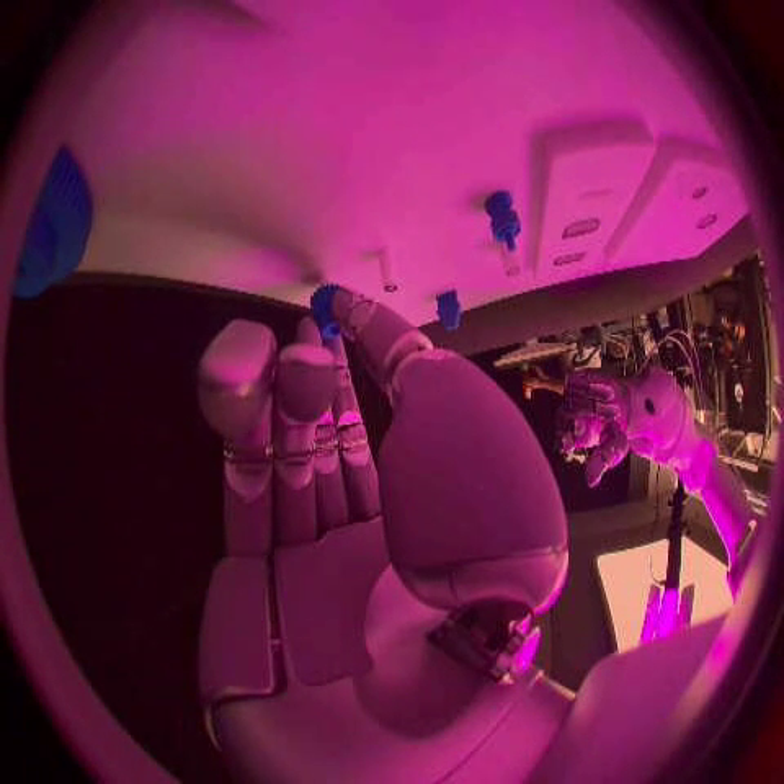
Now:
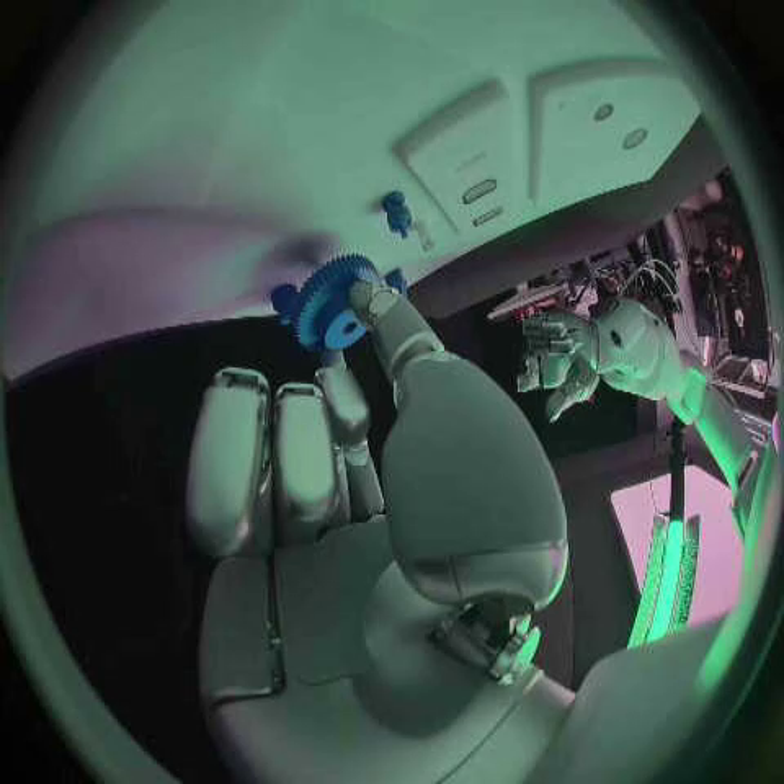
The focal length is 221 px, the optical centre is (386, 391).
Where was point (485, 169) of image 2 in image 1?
[601, 207]
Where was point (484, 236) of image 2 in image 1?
[552, 278]
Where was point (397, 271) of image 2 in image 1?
[453, 293]
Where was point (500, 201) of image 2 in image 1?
[588, 247]
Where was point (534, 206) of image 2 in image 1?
[605, 262]
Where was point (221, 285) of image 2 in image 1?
[252, 234]
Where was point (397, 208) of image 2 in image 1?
[509, 213]
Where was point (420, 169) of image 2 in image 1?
[555, 177]
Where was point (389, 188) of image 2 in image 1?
[505, 186]
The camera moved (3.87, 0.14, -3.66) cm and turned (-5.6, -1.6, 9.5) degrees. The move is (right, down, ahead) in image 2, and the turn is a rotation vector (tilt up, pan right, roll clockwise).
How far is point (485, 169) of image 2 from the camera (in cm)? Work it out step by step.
In image 1: (601, 207)
Lens distortion: too large to triangulate
Depth by eye ≈ 8.9 cm
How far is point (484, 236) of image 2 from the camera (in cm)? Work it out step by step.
In image 1: (552, 278)
Lens distortion: too large to triangulate
Depth by eye ≈ 18.1 cm
